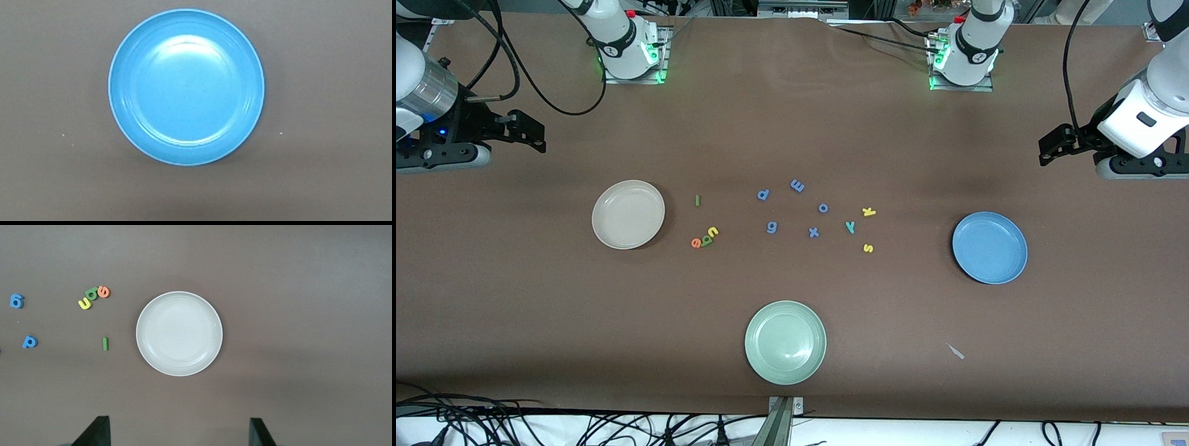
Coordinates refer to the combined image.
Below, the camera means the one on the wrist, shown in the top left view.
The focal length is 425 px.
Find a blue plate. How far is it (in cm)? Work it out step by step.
Position in the image: (187, 85)
Endpoints: (108, 87), (264, 87)
Span in pixels = 264 - 108 = 156 px
True span ≈ 19.8 cm
Distance = focal length * true span / span in pixels = 425 * 19.8 / 156 = 53.9 cm
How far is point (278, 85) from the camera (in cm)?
55.5
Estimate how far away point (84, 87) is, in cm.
56.2
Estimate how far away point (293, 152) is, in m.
0.567
